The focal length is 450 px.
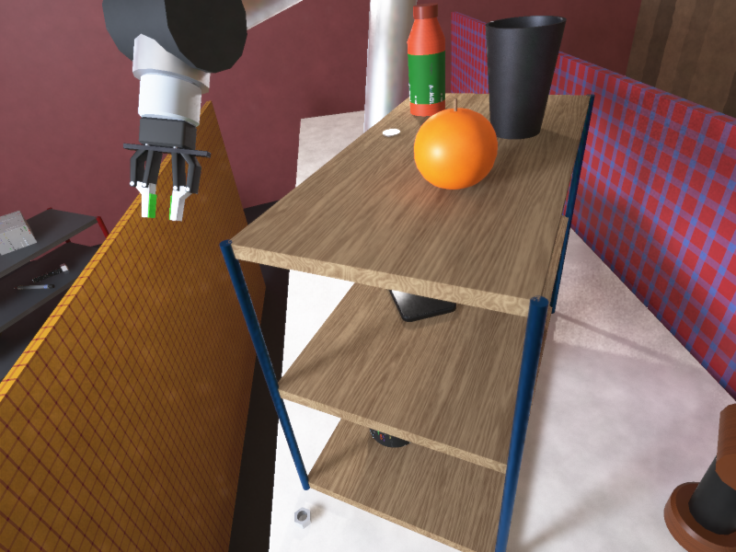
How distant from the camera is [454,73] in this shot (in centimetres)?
187.3

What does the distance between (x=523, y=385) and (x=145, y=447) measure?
3.059 feet

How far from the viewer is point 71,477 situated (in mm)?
733

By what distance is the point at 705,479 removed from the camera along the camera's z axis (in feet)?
1.531

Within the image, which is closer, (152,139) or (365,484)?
(152,139)

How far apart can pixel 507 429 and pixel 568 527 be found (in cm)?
21.4

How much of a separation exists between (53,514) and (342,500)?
461 mm

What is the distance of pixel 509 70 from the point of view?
45.8 centimetres

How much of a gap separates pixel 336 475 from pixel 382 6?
0.744 m

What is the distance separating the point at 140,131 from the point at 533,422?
24.89 inches

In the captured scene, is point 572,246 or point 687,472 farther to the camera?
point 572,246

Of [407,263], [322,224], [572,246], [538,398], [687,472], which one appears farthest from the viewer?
[572,246]

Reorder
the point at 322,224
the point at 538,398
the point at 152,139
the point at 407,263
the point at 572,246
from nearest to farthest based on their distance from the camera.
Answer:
the point at 407,263 → the point at 322,224 → the point at 152,139 → the point at 538,398 → the point at 572,246

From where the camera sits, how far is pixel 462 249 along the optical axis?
33.5 centimetres

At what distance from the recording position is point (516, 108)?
47.9cm

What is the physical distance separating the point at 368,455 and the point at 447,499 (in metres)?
0.116

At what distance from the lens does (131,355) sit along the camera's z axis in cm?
97.0

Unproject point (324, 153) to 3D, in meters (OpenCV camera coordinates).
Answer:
(-0.154, -0.434, 1.599)

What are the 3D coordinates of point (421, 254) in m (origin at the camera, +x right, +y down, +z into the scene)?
(0.040, -0.016, 0.335)

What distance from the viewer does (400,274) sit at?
31.7cm

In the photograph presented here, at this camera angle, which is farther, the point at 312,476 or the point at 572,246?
the point at 572,246

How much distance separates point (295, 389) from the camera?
479mm

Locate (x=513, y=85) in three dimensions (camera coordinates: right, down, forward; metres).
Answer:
(0.150, -0.196, 0.465)
